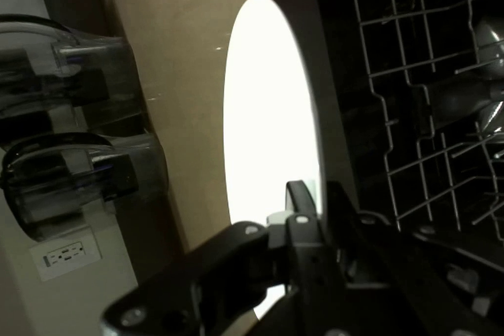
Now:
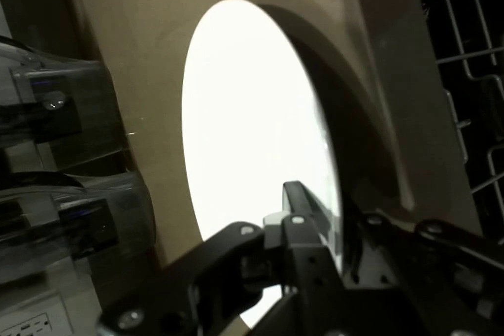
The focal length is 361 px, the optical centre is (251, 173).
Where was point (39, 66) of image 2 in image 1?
[75, 43]
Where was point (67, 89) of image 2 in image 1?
[96, 63]
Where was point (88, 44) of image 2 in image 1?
[113, 20]
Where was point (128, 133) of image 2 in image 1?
[146, 99]
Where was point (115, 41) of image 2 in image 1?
[137, 25]
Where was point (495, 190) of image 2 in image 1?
[420, 169]
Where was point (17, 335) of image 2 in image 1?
[59, 256]
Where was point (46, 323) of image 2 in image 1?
[81, 249]
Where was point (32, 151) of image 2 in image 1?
[70, 112]
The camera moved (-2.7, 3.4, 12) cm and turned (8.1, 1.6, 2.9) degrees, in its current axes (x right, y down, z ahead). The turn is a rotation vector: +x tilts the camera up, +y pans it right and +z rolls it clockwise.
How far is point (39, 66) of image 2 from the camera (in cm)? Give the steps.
In image 1: (75, 43)
Lens distortion: small
Without the rotation = (75, 43) rotated by (-8.1, -1.6, -2.9) degrees = (64, 106)
Parallax in y = 106 - 66 = 40 px
Pixels from centre = 106 - 173 = -67 px
Depth = (focal length * move down - pixels from centre * move ahead) / parallax = (361 * 3.4 - (-67) * 12) / 40 = (1227.4 - (-804)) / 40 = 2031.4 / 40 = 50.8 cm
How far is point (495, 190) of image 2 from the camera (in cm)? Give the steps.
In image 1: (420, 169)
Lens distortion: small
Without the rotation = (420, 169) rotated by (-8.1, -1.6, -2.9) degrees = (410, 212)
Parallax in x = 410 - 495 = -85 px
Pixels from centre = 410 - 251 = 159 px
Depth = (focal length * move right - pixels from centre * move ahead) / parallax = (361 * (-2.7) - 159 * 12) / (-85) = (-974.7 - 1908) / (-85) = -2882.7 / (-85) = 33.9 cm
